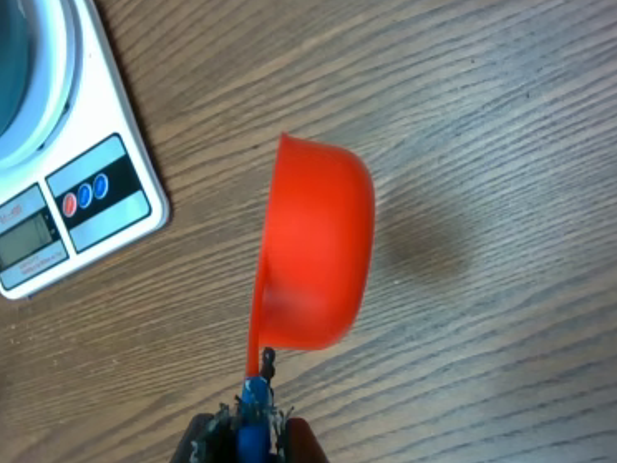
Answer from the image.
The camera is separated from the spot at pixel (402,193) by 28.5 centimeters.
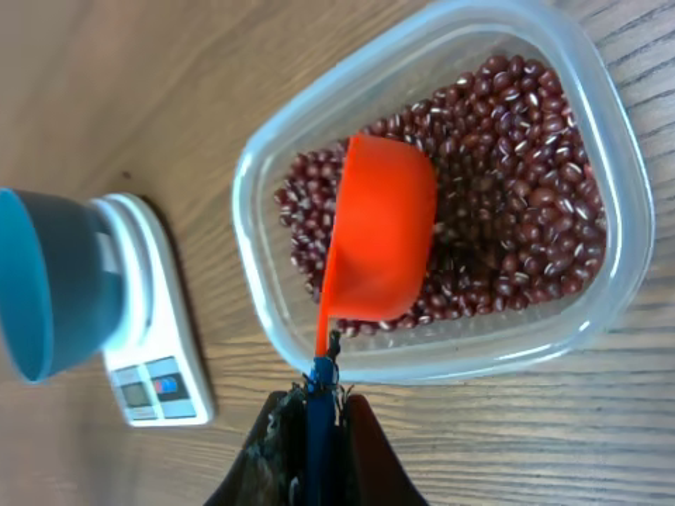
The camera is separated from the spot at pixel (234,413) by 36.9 centimeters.
